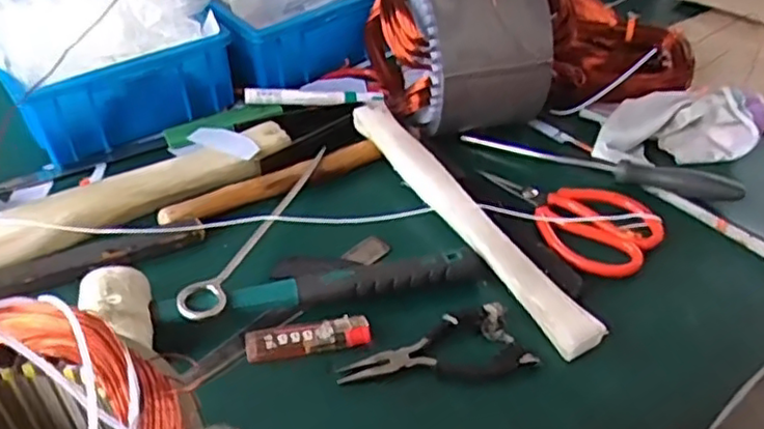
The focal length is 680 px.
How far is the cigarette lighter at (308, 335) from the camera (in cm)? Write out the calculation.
Edges: (245, 348), (370, 327)
Physical size across the view ~ 9.0 cm
Size in pixels = sqrt((370 - 245)**2 + (348 - 327)**2) = 127 px
Distance = focal length * physical size / size in pixels = 680 * 9.0 / 127 = 48.2 cm
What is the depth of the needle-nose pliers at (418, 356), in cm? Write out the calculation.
Edges: (336, 383), (514, 338)
Physical size across the view ~ 12.6 cm
Size in pixels = sqrt((514 - 336)**2 + (383 - 338)**2) = 184 px
Distance = focal length * physical size / size in pixels = 680 * 12.6 / 184 = 46.6 cm
